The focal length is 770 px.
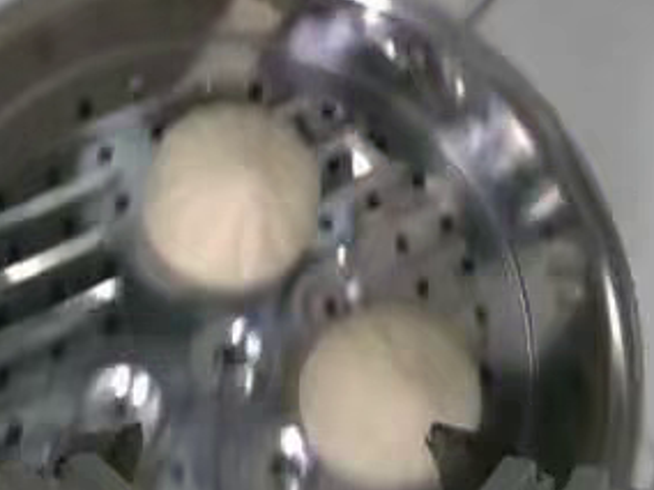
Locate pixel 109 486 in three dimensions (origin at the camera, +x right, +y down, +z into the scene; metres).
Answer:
(-0.047, 0.053, 0.161)

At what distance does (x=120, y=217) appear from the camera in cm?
32.7

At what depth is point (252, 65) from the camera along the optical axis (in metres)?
0.348

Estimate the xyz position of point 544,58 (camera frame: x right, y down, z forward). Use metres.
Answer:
(0.154, -0.133, 0.566)

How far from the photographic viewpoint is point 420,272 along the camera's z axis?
0.357m

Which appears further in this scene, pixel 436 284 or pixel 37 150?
pixel 436 284

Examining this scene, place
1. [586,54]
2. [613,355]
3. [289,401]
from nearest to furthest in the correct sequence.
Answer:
1. [613,355]
2. [289,401]
3. [586,54]

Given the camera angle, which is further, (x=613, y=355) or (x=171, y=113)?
(x=171, y=113)

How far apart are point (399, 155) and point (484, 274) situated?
0.068 m

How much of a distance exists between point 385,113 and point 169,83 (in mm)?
100

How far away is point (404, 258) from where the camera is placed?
35.6 cm

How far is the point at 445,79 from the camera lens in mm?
325

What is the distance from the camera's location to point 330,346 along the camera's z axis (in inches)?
12.78

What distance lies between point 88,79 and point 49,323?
10.8 centimetres

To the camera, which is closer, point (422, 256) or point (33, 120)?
point (33, 120)

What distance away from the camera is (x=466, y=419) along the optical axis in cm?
31.6

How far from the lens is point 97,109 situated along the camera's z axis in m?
0.330

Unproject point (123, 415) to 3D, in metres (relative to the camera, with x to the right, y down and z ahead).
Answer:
(-0.087, 0.072, 0.316)

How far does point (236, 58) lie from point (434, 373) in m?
0.164

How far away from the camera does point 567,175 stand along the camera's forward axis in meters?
0.308

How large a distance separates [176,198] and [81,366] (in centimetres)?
8.4

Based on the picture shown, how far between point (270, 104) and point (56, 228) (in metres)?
0.111

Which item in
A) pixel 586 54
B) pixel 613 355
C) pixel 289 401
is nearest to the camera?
pixel 613 355
